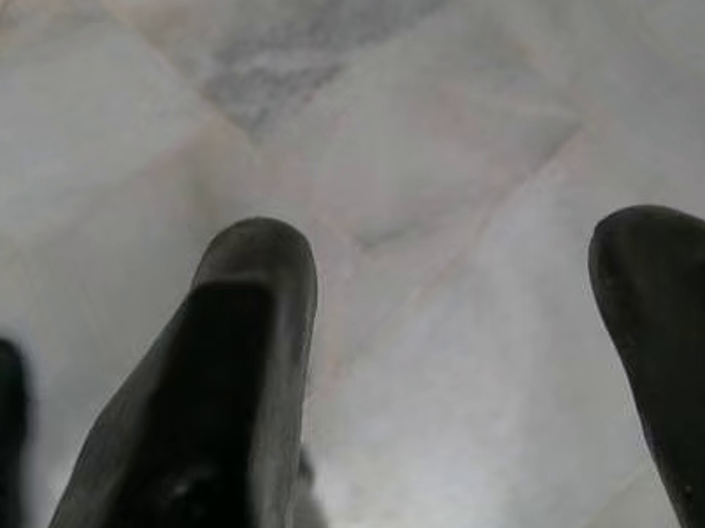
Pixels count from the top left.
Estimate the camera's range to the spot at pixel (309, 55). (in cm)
~66.7 cm
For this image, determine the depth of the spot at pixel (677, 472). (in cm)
~7.8 cm
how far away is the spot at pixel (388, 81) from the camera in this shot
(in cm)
~66.8 cm
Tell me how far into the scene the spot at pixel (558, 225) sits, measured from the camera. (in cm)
~66.5 cm
